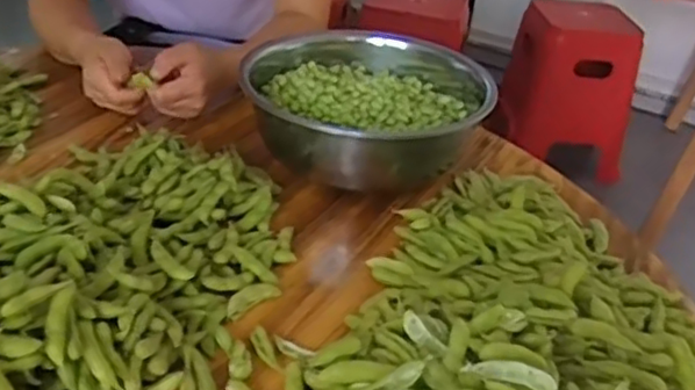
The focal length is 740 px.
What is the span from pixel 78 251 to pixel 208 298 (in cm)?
10.3

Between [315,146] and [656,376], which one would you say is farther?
[315,146]

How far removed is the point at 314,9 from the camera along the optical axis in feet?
3.35

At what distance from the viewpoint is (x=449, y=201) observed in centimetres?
72.5

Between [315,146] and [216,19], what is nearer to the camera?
[315,146]

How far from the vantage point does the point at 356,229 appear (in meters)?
0.73

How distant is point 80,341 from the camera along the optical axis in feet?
1.52

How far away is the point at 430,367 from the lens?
472 millimetres

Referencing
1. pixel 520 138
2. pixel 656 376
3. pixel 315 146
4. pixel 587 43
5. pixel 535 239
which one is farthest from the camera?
pixel 520 138

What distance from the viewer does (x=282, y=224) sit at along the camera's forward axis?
2.313 ft

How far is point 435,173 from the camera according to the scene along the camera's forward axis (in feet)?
2.47

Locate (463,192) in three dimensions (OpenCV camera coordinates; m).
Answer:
(0.118, -0.003, 0.748)

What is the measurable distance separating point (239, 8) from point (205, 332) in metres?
0.62

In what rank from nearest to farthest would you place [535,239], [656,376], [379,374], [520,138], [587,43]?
[379,374] → [656,376] → [535,239] → [587,43] → [520,138]

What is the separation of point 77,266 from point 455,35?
1785 millimetres

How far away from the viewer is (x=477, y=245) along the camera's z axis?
0.63 meters

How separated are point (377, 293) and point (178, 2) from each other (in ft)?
2.04

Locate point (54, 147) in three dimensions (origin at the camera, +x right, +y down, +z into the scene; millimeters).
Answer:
(-309, -50, 774)

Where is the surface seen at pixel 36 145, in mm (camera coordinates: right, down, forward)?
(-327, -52, 774)

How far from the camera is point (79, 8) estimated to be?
1013mm

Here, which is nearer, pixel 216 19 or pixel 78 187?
pixel 78 187

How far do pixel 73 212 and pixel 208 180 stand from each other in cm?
12.3

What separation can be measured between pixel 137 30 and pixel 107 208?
63.8 cm
